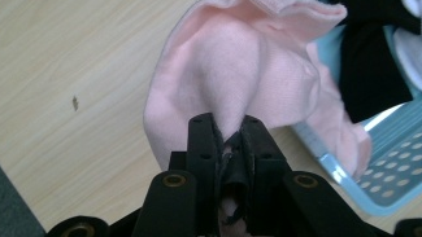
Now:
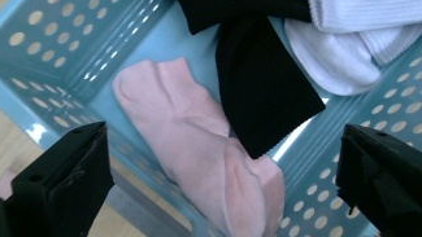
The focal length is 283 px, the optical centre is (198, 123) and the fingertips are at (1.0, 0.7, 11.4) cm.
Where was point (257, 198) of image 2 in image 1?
[354, 148]
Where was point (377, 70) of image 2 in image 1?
out of view
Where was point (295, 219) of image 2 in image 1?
[378, 169]
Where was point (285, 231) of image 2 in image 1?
[368, 176]
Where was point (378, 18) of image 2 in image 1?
out of view
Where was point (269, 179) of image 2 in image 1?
[362, 140]
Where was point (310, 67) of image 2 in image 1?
[407, 69]
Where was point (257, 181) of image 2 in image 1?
[354, 138]
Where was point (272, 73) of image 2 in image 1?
[377, 67]
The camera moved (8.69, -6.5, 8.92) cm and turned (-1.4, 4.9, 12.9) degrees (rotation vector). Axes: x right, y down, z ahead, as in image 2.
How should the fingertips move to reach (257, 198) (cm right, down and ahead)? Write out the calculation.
Same point in image 1: (354, 148)
Lens distortion: small
Corrected for the turn = (354, 148) rotated by (1.4, -4.9, -12.9) degrees = (325, 109)
Disparity in y = 109 - 198 = -89 px
Pixels from centre = 109 - 123 = -14 px
Depth = (focal length · move down - pixels from centre · move ahead) / disparity = (283 · (-6.5) - (-14) · 8.92) / (-89) = (-1839.5 - (-124.88)) / (-89) = -1714.62 / (-89) = 19.3 cm
Right of the camera = (x - centre x) · depth / focal length = (257 - 198) · 19.3 / 283 = 4.0 cm
Down from the camera = (y - centre y) · depth / focal length = (198 - 123) · 19.3 / 283 = 5.1 cm
Offset = (right, down, depth) - fingertips = (4.0, 5.1, 19.3) - (1.0, 0.7, 11.4) = (3.0, 4.4, 7.9) cm
If I closed now, would that point be between the fingertips? no
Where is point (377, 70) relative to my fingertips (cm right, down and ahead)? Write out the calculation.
Same point in image 1: out of view, so can't triangulate
Depth by eye ≈ 20.1 cm
Right of the camera = (x - centre x) · depth / focal length = (377 - 198) · 20.1 / 283 = 12.7 cm
Down from the camera = (y - centre y) · depth / focal length = (70 - 123) · 20.1 / 283 = -3.8 cm
Offset = (right, down, depth) - fingertips = (12.7, -3.8, 20.1) - (1.0, 0.7, 11.4) = (11.7, -4.5, 8.7) cm
If I closed now, would that point be between the fingertips? no
